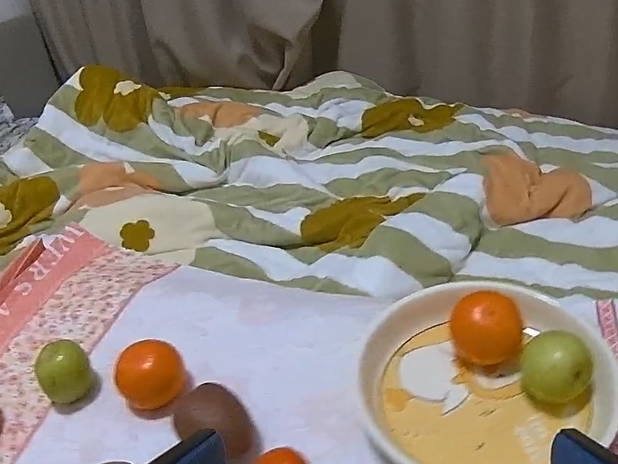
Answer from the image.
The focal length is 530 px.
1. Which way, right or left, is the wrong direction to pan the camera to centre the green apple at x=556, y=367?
left
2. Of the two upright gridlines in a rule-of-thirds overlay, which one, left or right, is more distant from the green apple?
left
